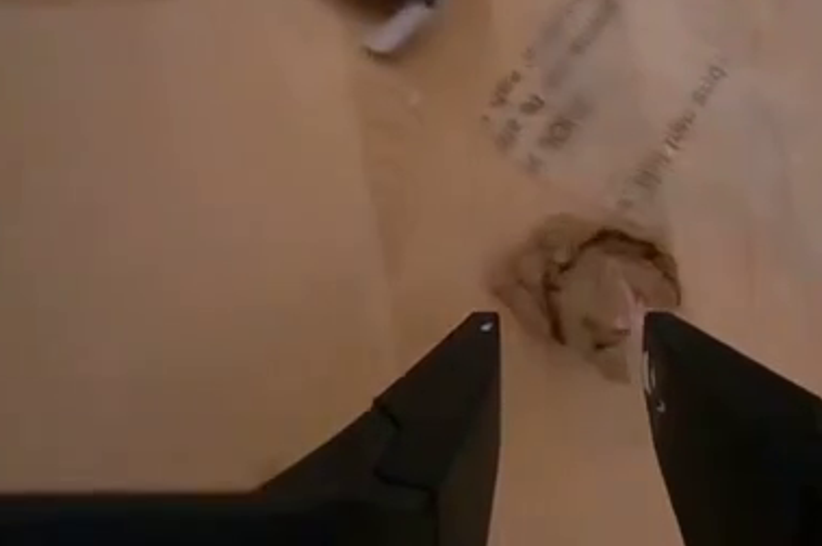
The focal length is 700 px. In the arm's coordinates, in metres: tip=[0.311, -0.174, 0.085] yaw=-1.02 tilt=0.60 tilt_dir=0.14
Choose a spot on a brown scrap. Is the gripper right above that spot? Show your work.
Brown scrap: pixel (584, 280)
Where the gripper would land: (473, 351)
Offset right in the image ≈ 0.024 m
Offset up in the image ≈ 0.017 m
Image right, in the arm's axes = (cos(yaw), sin(yaw)) = (cos(-1.02), sin(-1.02)) = (0.523, -0.852)
Image up, in the arm's axes = (-sin(yaw), cos(yaw)) = (0.852, 0.523)
Move = offset right × image right + offset up × image up = 0.024 × (0.523, -0.852) + 0.017 × (0.852, 0.523) = (0.027, -0.012) m
Goal = tip + move = (0.311, -0.174) + (0.027, -0.012) = (0.338, -0.186) m
Length of the move = √(0.027² + (-0.012)²) = 0.030 m
Lined up (within 0.02 m)? 0.030 ≥ 0.02, so no
